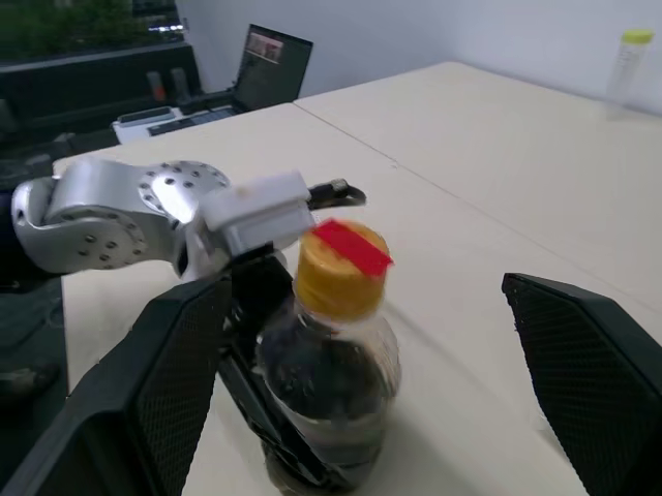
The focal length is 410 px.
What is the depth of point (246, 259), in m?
0.173
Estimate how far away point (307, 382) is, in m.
0.144
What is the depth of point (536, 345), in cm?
8.7
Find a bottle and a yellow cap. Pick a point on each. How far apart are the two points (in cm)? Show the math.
Bottle: pixel (327, 351), depth ≈ 14.2 cm
Yellow cap: pixel (332, 288), depth ≈ 12.0 cm
Offset in the image plane ≈ 2.4 cm
Depth offset = 14.2 - 12.0 = 2.2 cm
Distance = √(offset in the image plane² + depth offset²) = √(2.4² + 2.2²) = 3.3 cm
